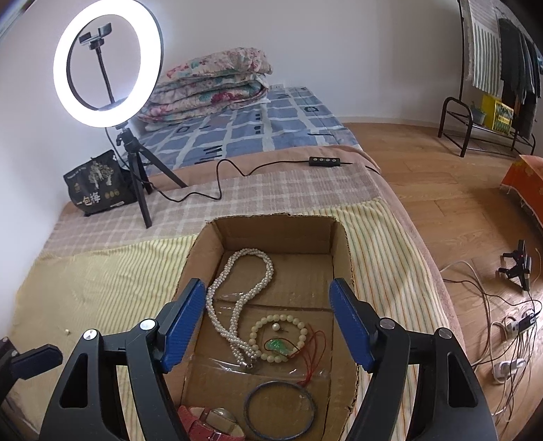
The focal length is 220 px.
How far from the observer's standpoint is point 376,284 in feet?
0.78

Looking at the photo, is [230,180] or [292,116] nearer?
[230,180]

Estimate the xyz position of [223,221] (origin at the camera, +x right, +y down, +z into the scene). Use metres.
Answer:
(-0.061, 0.001, 0.267)

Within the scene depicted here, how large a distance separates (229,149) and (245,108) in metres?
0.47

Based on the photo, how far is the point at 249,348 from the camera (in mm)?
192

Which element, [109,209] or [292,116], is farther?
[292,116]

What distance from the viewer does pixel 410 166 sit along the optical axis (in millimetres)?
973

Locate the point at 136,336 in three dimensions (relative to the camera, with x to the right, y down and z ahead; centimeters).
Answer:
(-5.1, 4.3, 6.0)

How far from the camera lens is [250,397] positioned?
159mm

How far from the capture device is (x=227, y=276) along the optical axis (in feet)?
0.88

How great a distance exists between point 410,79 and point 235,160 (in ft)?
5.30

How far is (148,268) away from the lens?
30.1 cm

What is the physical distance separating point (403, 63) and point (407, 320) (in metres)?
1.75

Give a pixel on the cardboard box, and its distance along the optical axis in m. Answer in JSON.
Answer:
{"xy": [341, 257], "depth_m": 0.223}

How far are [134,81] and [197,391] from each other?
1.413 feet

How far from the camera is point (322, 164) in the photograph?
1.451 ft

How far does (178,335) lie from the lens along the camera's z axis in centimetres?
7.2

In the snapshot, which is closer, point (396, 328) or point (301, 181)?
point (396, 328)
